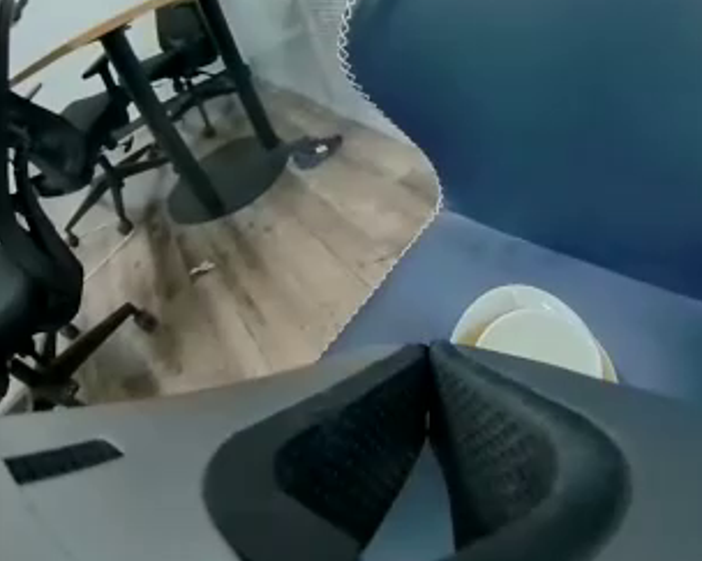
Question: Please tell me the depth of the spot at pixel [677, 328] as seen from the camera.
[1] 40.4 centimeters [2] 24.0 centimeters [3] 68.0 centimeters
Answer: 2

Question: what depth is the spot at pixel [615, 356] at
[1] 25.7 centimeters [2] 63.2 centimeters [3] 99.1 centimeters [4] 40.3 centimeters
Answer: 1

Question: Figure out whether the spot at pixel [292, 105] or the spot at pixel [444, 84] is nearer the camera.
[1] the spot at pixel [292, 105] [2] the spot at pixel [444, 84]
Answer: 2

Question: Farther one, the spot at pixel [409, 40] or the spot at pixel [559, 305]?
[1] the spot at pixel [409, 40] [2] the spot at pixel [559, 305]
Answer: 2

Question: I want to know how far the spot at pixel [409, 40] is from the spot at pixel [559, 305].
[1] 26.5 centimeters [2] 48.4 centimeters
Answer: 1

